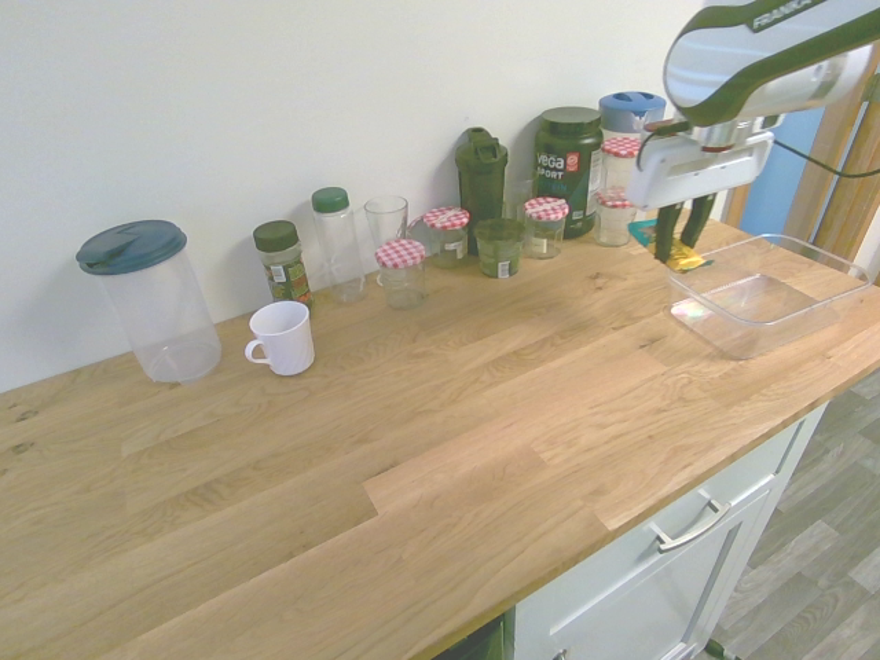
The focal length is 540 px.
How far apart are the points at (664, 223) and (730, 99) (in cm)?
25.0
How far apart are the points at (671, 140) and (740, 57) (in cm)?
18.2
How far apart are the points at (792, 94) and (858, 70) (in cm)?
6.3
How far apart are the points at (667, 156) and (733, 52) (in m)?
0.172
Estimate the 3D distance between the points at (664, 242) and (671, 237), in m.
0.012
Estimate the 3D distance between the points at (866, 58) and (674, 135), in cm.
17.9
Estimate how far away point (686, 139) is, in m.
0.624
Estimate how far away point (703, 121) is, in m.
0.498
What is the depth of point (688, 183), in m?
0.652
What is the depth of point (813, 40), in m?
0.388
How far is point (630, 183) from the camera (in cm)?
64.5
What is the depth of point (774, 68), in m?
0.419
